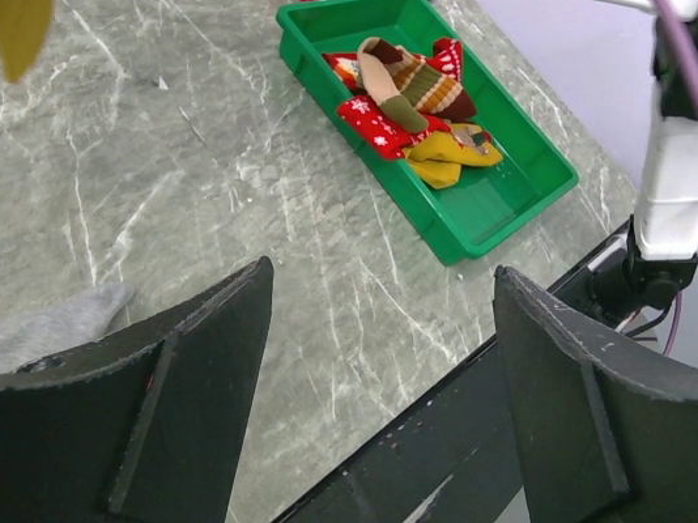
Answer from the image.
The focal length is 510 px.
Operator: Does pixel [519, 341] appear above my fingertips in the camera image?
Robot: no
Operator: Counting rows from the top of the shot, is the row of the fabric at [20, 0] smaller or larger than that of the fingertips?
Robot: smaller
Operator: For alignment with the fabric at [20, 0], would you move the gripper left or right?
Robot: left
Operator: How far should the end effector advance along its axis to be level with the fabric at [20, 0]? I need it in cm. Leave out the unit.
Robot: 22.3
